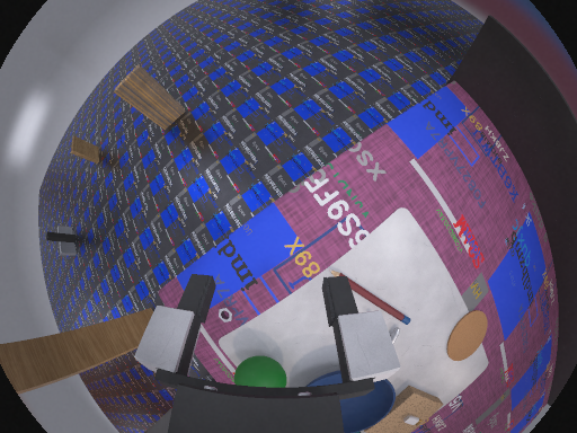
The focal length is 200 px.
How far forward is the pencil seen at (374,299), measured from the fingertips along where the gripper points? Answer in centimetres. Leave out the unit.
5.0
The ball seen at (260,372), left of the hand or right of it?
left
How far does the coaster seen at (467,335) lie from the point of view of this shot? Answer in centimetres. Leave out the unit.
18.0
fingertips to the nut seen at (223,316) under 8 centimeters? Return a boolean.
false
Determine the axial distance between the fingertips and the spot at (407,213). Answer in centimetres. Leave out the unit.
11.2
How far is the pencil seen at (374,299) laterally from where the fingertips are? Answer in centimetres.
11.7 to the right
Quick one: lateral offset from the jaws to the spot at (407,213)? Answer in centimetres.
16.7 to the right
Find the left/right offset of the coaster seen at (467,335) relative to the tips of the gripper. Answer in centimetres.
28.3 to the right
